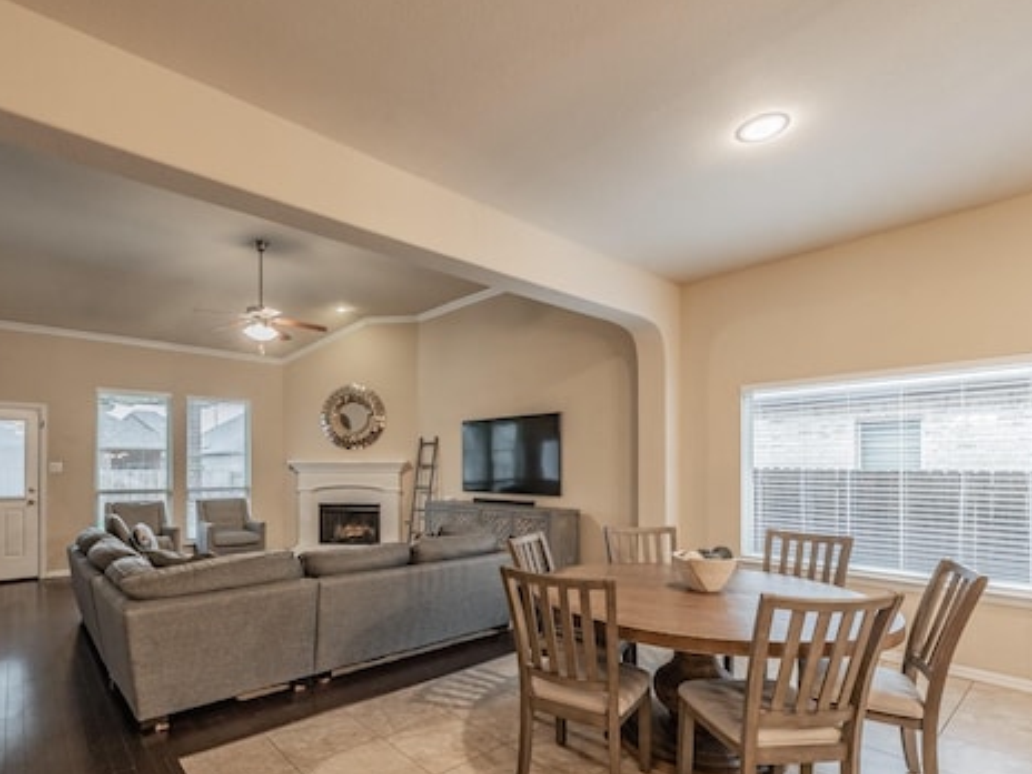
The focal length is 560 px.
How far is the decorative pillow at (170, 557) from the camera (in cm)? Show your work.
Endpoints: (140, 552), (194, 559)
Real span ≈ 37.5 cm
Apparent span = √((194 - 140)² + (559 - 552)²) = 54 px
Distance = focal length × real span / apparent span = 560 × 37.5 / 54 = 388.9 cm
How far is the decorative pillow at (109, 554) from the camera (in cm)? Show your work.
Endpoints: (88, 561), (125, 544)
Real span ≈ 25.4 cm
Apparent span = √((125 - 88)² + (561 - 544)²) = 41 px
Distance = focal length × real span / apparent span = 560 × 25.4 / 41 = 346.9 cm
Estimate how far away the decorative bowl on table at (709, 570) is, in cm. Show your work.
Endpoints: (672, 561), (735, 572)
Real span ≈ 29.0 cm
Apparent span = √((735 - 672)² + (572 - 561)²) = 64 px
Distance = focal length × real span / apparent span = 560 × 29.0 / 64 = 253.8 cm
